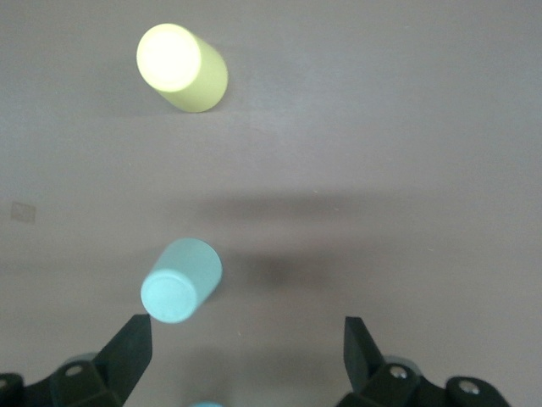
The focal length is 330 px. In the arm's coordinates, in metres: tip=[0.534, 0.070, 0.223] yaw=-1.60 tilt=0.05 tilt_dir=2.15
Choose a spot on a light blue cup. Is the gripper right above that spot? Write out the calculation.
Light blue cup: pixel (185, 275)
Spot straight below the gripper: (270, 228)
Gap right in the image ≈ -0.078 m
Gap up in the image ≈ -0.027 m
Image right, in the arm's axes = (cos(yaw), sin(yaw)) = (cos(-1.60), sin(-1.60)) = (-0.029, -1.000)
Image up, in the arm's axes = (-sin(yaw), cos(yaw)) = (1.000, -0.029)
Move = gap right * image right + gap up * image up = -0.078 * (-0.029, -1.000) + (-0.027) * (1.000, -0.029) = (-0.025, 0.079) m
Target = tip + move = (0.534, 0.070) + (-0.025, 0.079) = (0.509, 0.149) m
Distance to move = sqrt((-0.025)^2 + 0.079^2) = 0.083 m
Lined up (within 0.02 m)? 0.083 >= 0.02, so no
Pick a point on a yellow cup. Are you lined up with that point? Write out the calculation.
Yellow cup: pixel (185, 69)
Spot straight below the gripper: (270, 228)
Gap right in the image ≈ -0.068 m
Gap up in the image ≈ 0.158 m
Image right, in the arm's axes = (cos(yaw), sin(yaw)) = (cos(-1.60), sin(-1.60)) = (-0.029, -1.000)
Image up, in the arm's axes = (-sin(yaw), cos(yaw)) = (1.000, -0.029)
Move = gap right * image right + gap up * image up = -0.068 * (-0.029, -1.000) + 0.158 * (1.000, -0.029) = (0.160, 0.063) m
Target = tip + move = (0.534, 0.070) + (0.160, 0.063) = (0.694, 0.133) m
Distance to move = sqrt(0.160^2 + 0.063^2) = 0.172 m
Lined up (within 0.02 m)? 0.172 >= 0.02, so no
